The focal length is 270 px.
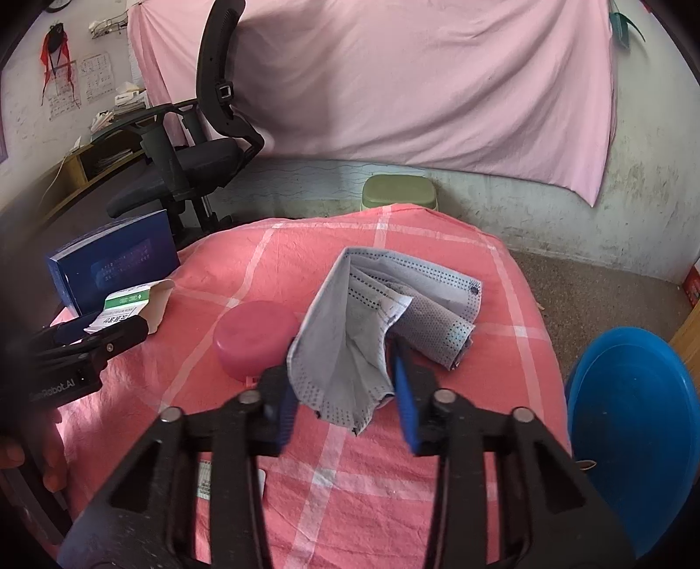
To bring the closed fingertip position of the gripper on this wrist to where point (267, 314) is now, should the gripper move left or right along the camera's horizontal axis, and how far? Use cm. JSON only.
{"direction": "left", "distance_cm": 5.0}

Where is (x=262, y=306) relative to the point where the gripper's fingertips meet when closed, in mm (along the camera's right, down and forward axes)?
(-54, -19, 36)

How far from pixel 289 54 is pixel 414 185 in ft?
2.054

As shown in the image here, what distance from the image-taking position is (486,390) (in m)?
0.116

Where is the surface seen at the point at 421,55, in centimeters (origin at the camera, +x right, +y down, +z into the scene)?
(22.7, -67.1, 57.6)

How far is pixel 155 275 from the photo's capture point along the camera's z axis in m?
0.238

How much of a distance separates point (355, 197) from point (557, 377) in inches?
38.73

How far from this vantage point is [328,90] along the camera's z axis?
724 millimetres

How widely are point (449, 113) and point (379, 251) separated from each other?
2.575 feet

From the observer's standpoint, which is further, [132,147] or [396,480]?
[132,147]

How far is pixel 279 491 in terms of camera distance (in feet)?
0.284

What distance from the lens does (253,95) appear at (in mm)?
766

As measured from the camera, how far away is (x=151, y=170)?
66.6 cm

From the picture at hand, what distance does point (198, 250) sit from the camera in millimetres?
265

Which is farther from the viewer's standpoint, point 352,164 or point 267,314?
point 352,164

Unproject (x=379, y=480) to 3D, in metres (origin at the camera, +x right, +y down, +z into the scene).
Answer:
(0.014, 0.085, 0.089)

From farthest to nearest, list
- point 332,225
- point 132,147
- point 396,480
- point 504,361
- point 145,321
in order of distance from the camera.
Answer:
point 132,147 > point 332,225 > point 145,321 > point 504,361 > point 396,480

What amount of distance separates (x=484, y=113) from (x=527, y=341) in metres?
0.808

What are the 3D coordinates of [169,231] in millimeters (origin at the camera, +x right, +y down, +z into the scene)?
(-197, -53, 252)

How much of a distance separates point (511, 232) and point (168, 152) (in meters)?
1.177

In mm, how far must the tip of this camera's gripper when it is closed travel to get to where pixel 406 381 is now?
47

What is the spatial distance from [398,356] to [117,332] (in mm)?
168

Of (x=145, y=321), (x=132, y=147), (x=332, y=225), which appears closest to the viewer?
(x=145, y=321)

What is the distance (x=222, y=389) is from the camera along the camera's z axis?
134mm

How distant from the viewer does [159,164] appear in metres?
0.483

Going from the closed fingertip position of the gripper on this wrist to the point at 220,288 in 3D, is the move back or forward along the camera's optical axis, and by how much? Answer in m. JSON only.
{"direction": "forward", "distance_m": 0.078}
